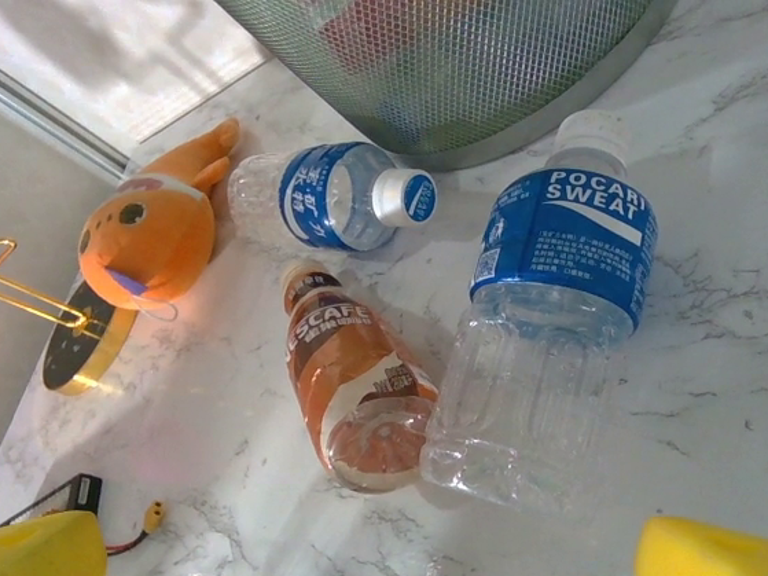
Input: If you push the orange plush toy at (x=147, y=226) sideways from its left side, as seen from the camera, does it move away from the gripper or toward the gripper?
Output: Toward the gripper
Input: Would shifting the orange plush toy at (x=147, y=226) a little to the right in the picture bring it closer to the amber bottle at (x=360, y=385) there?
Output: Yes
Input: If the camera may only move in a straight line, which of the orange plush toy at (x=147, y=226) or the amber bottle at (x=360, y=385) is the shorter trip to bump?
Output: The amber bottle
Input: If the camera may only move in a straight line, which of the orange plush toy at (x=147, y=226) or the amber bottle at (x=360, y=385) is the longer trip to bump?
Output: The orange plush toy
